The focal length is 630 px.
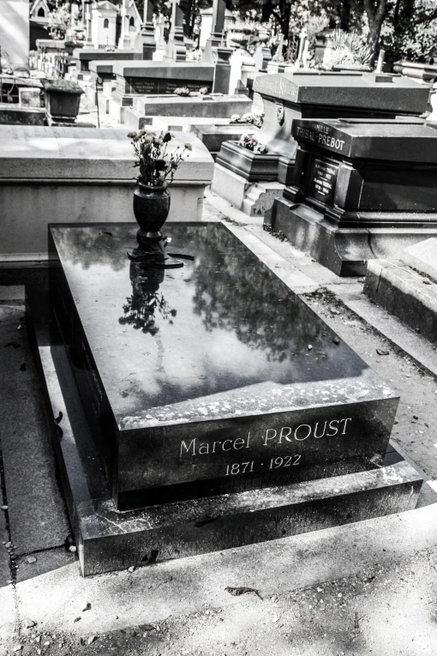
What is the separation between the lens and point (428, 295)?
633cm

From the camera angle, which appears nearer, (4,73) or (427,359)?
(427,359)

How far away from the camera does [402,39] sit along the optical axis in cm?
3144

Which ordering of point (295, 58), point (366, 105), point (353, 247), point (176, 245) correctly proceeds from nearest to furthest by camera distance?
point (176, 245) < point (353, 247) < point (366, 105) < point (295, 58)

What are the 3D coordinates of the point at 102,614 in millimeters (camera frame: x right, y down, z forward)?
(-560, 1381, 3013)

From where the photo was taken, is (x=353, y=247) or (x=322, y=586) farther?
(x=353, y=247)

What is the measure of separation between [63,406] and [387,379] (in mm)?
2849

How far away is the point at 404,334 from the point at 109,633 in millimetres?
4434

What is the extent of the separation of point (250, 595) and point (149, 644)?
58 cm

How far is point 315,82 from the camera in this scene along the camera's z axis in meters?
10.5

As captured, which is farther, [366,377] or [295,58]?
[295,58]

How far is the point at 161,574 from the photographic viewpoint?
3276 mm

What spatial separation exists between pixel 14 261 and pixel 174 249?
199cm

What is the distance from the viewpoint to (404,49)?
30.9 metres

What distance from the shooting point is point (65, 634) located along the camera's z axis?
290 centimetres

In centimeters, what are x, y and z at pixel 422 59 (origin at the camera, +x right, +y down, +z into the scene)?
(963, -1269, 2963)

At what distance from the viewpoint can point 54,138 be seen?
22.2 feet

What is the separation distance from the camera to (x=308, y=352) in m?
4.07

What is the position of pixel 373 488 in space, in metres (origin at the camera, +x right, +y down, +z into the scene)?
(0.91, 0.95, 3.68)

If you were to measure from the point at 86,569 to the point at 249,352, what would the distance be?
1.59 meters

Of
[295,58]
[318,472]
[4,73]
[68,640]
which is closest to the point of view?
[68,640]

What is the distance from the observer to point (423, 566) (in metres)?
3.48

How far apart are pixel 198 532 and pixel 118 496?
0.47 meters
